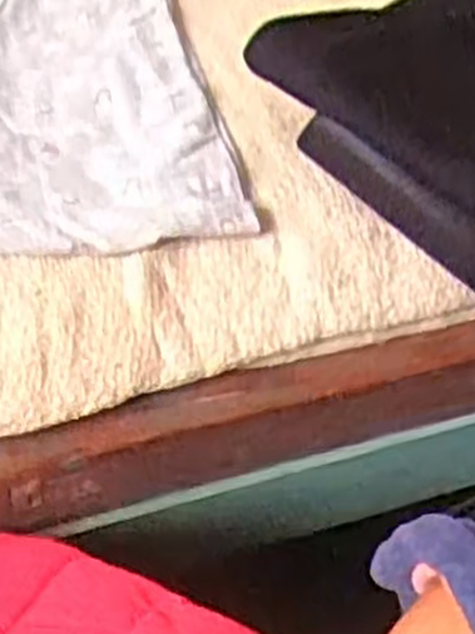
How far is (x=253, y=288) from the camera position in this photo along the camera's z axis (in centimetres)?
50.3

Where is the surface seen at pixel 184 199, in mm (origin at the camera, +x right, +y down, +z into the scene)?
(-28, -61, 509)

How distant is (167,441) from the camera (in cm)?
47.7

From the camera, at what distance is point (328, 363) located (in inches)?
20.41

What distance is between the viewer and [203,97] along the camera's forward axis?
1.881 feet

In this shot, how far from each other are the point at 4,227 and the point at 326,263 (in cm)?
17.2

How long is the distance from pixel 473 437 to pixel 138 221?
0.811 ft

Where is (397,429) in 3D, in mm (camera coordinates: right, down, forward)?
(91, 64, 549)

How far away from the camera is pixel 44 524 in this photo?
0.480 m

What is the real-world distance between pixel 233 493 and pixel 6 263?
0.176 metres

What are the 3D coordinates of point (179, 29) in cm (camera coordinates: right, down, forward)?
(-3.7, -18.0, 61.3)

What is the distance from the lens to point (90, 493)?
18.87 inches

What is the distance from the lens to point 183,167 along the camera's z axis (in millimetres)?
528

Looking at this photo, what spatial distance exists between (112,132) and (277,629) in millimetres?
327

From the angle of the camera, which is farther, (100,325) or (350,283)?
(350,283)

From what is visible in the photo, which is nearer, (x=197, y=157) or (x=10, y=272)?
(x=10, y=272)

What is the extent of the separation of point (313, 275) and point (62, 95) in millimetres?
184

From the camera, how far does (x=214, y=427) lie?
487mm

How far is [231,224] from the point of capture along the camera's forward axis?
19.89 inches

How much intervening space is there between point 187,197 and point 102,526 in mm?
181
